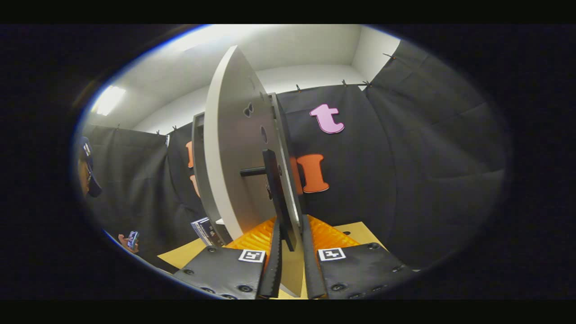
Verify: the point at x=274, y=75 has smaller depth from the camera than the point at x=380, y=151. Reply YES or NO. NO
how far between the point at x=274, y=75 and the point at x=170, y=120 approximately 1.950 m
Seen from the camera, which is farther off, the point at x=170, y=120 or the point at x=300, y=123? the point at x=170, y=120
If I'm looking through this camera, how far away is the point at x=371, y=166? approximately 0.946 m
